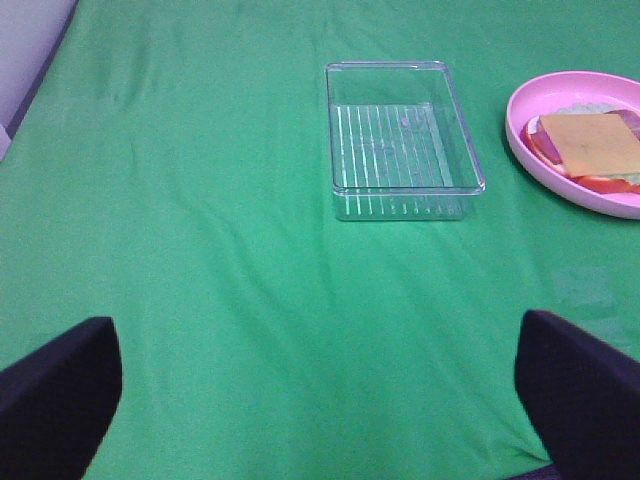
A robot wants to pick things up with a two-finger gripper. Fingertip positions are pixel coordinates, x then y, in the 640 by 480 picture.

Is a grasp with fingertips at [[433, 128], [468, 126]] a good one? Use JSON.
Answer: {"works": true}

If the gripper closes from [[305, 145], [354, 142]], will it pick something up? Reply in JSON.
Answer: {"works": true}

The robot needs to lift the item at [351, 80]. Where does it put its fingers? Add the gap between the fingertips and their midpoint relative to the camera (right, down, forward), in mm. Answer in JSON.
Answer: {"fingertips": [[428, 127], [477, 137]], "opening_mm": 51, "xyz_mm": [140, -89, 517]}

